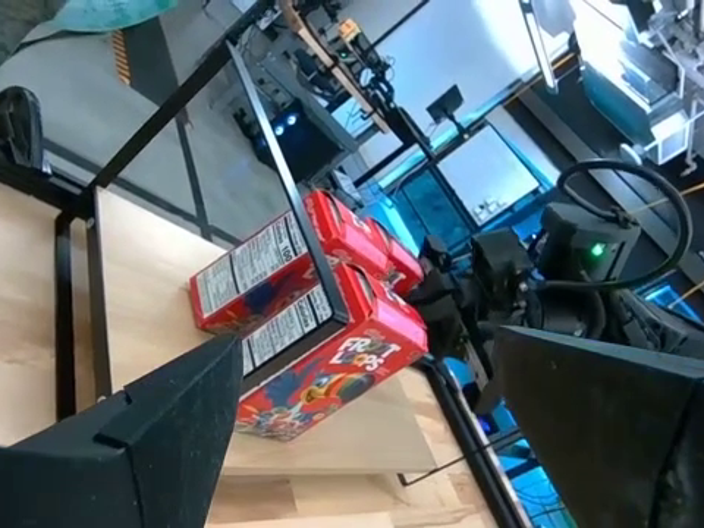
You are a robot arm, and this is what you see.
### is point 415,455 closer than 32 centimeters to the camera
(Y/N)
N

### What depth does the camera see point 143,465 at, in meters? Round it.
0.06 meters

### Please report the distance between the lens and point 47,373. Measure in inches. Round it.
10 inches

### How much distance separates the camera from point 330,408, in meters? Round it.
0.30 meters

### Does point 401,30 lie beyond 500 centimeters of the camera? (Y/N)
N

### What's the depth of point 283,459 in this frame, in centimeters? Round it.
30 centimeters

